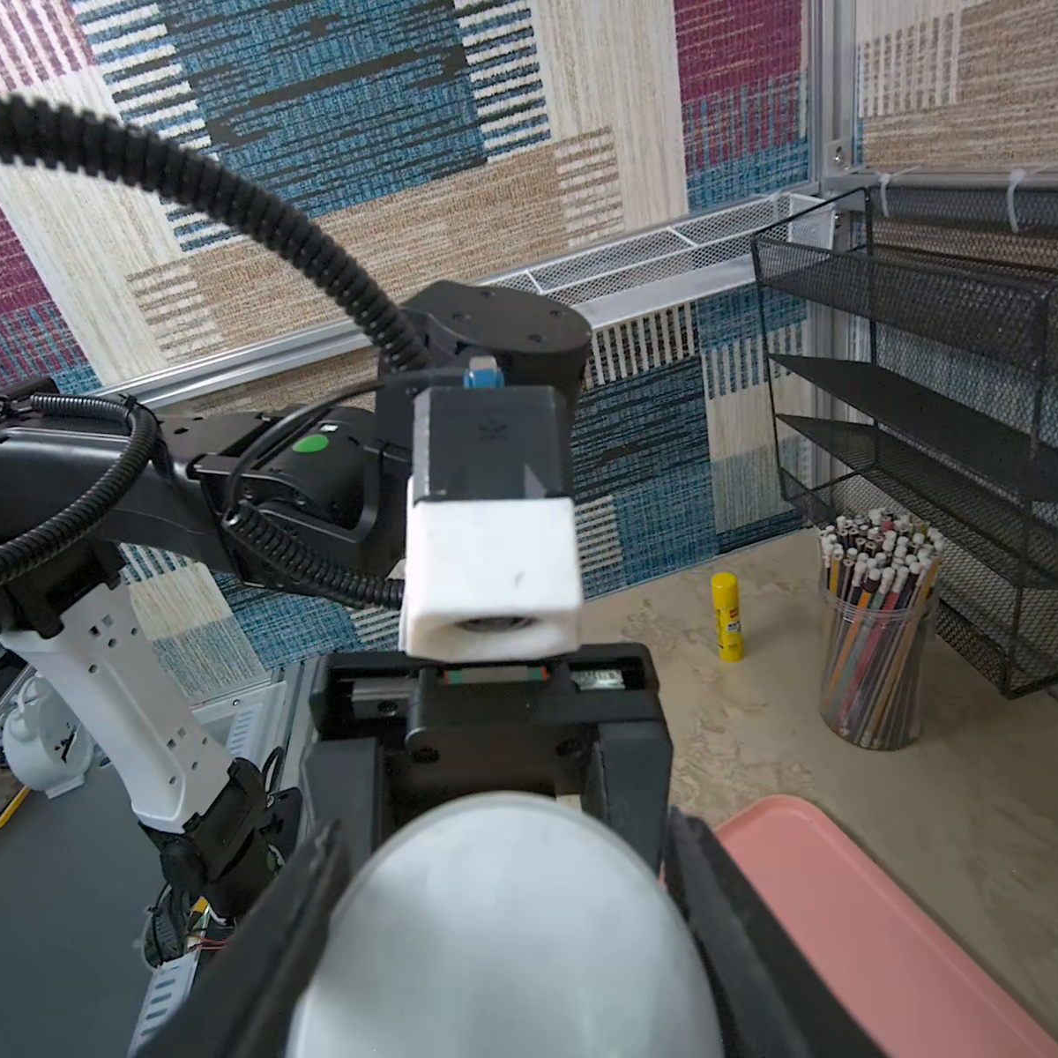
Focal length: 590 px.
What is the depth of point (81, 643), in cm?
39.1
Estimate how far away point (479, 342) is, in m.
0.194
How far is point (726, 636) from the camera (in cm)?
63.8
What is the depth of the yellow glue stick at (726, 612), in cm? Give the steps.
True span: about 10.1 cm
Endpoints: (723, 572), (731, 662)
Apparent span = sqrt((731 - 723)^2 + (662 - 572)^2) = 90 px
Depth = focal length * true span / apparent span = 590 * 10.1 / 90 = 66.2 cm
